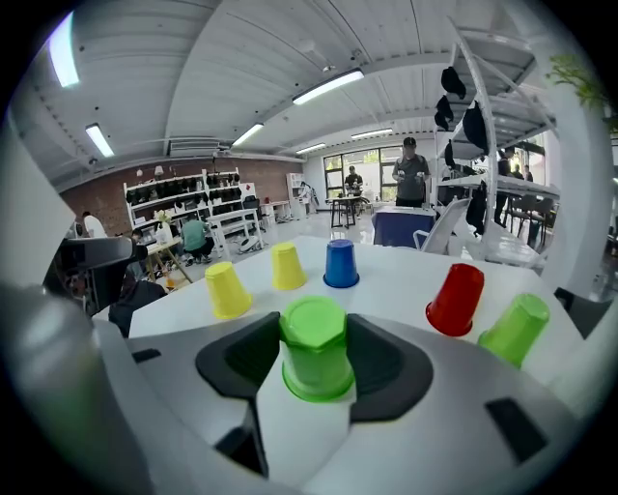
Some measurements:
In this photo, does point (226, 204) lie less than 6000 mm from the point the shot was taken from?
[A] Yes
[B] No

[A] Yes

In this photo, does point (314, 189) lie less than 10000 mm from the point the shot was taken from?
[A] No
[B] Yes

[B] Yes

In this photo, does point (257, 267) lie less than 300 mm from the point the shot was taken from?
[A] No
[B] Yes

[A] No

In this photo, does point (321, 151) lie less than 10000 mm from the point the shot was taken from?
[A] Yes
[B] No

[A] Yes

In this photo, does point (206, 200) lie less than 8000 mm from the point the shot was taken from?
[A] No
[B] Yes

[B] Yes

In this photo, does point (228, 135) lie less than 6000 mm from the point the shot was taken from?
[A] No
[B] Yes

[B] Yes

